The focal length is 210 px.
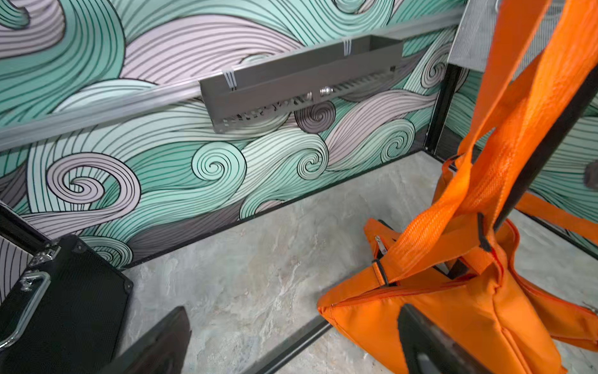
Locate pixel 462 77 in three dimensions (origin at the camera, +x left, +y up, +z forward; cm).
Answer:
(-50.4, 31.7, 68.5)

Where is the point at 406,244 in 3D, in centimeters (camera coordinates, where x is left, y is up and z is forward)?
(-9.0, -4.5, 18.3)

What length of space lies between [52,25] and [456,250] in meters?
0.633

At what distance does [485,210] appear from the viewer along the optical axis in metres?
0.172

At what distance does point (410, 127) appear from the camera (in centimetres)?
79.3

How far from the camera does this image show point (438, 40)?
0.640m

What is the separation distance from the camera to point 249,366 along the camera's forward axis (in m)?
0.413

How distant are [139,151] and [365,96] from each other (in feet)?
2.021

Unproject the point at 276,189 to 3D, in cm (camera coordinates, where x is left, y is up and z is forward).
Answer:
(7.6, -1.0, 71.2)

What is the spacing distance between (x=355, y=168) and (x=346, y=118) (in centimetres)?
19.4

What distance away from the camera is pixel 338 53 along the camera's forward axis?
20.24 inches

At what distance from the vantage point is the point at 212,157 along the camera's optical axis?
571 mm

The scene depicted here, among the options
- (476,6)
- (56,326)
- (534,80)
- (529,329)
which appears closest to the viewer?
(534,80)

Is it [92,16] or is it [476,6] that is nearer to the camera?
[92,16]

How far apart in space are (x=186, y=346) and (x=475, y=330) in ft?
0.842

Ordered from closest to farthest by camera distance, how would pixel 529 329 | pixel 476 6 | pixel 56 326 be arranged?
pixel 529 329, pixel 56 326, pixel 476 6

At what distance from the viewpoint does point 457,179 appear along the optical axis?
0.129m

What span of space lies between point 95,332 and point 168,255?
23.0cm

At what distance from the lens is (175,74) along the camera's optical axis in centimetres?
44.3

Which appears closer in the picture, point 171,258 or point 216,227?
point 171,258

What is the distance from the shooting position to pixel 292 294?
500mm

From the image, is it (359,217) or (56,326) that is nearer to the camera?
(56,326)

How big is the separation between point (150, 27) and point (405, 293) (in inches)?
23.46
